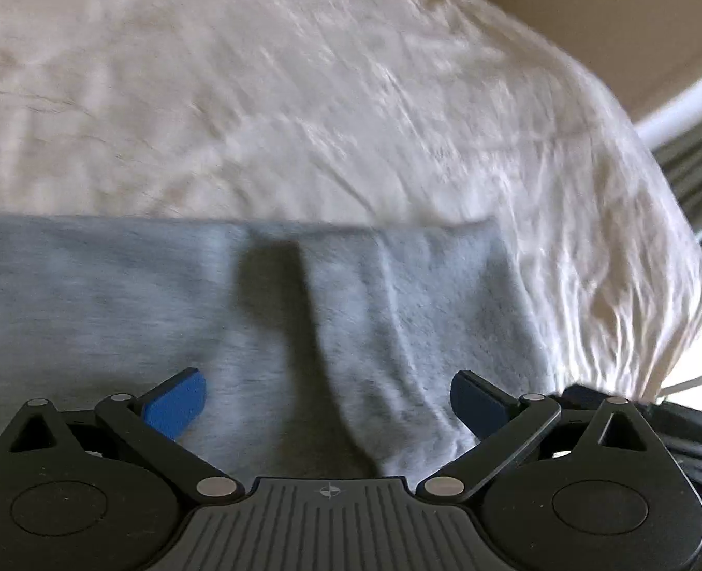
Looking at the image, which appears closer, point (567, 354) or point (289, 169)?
point (289, 169)

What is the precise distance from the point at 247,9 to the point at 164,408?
0.337 m

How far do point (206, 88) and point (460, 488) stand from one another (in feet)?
0.846

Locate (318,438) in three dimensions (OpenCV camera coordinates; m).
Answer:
(-0.015, 0.072, 0.171)

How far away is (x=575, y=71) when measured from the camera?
0.539m

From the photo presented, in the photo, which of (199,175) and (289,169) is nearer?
(199,175)

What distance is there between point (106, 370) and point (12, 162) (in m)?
0.130

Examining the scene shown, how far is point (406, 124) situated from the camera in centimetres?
31.7

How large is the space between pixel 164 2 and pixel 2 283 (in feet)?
0.861

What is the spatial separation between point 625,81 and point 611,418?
1.415 meters

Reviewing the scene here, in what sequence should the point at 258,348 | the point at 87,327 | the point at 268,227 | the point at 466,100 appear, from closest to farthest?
the point at 87,327, the point at 258,348, the point at 268,227, the point at 466,100

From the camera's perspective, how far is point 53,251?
5.13 inches

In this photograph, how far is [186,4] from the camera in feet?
0.785

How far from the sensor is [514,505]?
5.4 centimetres

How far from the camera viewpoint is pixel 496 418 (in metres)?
0.106

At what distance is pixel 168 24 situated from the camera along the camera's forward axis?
0.222 m

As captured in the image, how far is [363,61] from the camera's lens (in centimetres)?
32.6

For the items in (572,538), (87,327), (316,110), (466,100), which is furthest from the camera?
(466,100)

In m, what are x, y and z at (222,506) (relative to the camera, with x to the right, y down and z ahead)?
(-0.022, 0.038, 0.055)

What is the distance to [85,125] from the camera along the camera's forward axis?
166mm

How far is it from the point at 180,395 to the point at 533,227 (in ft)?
1.223

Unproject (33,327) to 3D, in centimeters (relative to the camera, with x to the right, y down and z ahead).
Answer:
(-12.6, 1.6, 11.4)

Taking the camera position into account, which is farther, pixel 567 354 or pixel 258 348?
pixel 567 354
